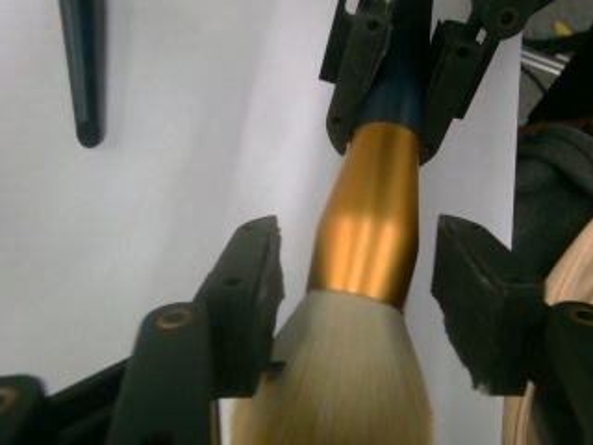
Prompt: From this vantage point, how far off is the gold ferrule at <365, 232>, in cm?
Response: about 8.7 cm

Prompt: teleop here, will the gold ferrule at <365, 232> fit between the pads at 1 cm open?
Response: no

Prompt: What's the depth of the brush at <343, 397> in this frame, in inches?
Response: about 2.5 in

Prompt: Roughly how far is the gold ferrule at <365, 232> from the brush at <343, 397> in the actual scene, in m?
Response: about 0.036 m

